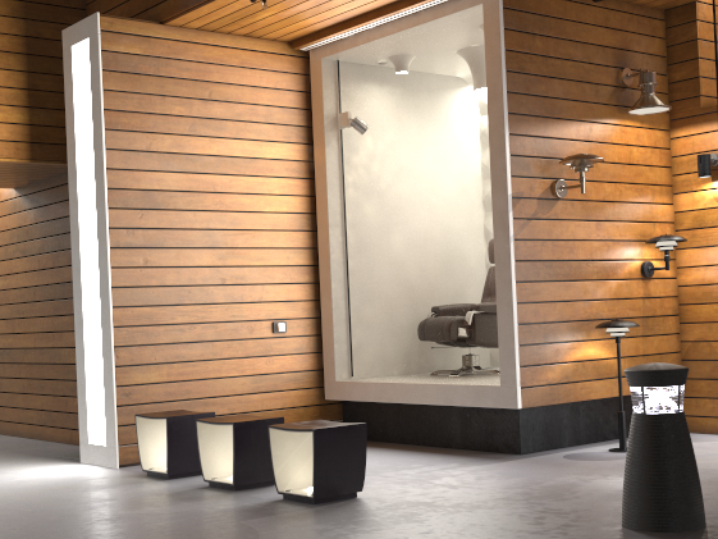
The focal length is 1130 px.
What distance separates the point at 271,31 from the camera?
8.36 m

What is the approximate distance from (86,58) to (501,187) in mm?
3005

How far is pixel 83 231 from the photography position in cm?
793

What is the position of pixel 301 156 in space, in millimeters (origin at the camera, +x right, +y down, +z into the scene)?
(-442, -861, 8719)

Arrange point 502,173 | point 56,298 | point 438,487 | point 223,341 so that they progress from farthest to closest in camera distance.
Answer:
point 56,298
point 223,341
point 502,173
point 438,487

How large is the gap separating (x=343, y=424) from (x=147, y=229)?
259 cm

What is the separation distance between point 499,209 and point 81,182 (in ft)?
9.65

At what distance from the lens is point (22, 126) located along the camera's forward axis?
8.57 meters

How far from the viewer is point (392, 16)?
308 inches

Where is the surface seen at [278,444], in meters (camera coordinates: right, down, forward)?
(-0.43, 0.94, 6.05)

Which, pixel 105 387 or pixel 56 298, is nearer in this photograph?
pixel 105 387

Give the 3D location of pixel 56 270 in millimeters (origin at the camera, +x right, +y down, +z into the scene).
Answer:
(-2517, 13, 9443)

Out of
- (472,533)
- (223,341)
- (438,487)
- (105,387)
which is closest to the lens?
(472,533)

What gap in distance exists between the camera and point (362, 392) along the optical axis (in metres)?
8.31

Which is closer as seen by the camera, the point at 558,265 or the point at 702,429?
the point at 558,265

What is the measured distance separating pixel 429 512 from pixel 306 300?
351cm

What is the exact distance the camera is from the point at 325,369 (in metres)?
8.67

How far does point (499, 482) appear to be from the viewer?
6248 mm

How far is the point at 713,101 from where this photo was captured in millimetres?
8164

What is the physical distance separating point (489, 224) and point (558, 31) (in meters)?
2.38

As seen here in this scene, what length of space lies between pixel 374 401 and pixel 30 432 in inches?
138

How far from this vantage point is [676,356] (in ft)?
26.8

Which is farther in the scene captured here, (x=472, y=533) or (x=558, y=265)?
(x=558, y=265)
